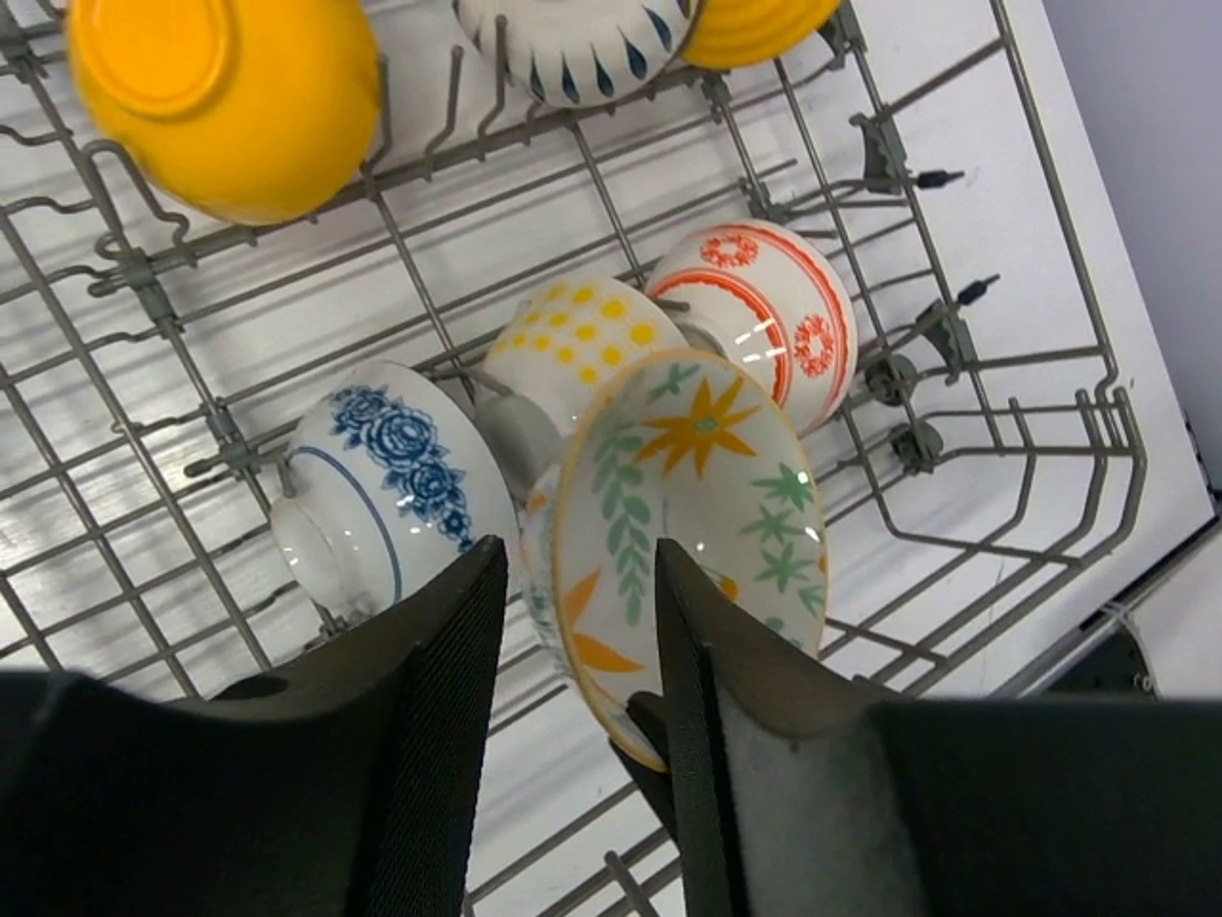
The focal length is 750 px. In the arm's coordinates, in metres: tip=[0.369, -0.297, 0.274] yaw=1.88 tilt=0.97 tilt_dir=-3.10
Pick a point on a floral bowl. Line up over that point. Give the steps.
Floral bowl: at (697, 505)
Where the gripper would land: (526, 538)
Offset right in the picture: about 0.075 m
Offset up in the picture: about 0.008 m
Picture right, in the arm's axes = (cos(yaw), sin(yaw)) = (cos(1.88), sin(1.88)) = (-0.304, 0.953)
Picture up, in the arm's axes = (-sin(yaw), cos(yaw)) = (-0.953, -0.304)
Move = offset right * picture right + offset up * picture up = 0.075 * (-0.304, 0.953) + 0.008 * (-0.953, -0.304) = (-0.030, 0.069) m
Goal = tip + move = (0.369, -0.297) + (-0.030, 0.069) = (0.339, -0.228) m
Length of the move = sqrt((-0.030)^2 + 0.069^2) = 0.075 m
Lined up before the move (within 0.02 m)? 0.075 >= 0.02, so no
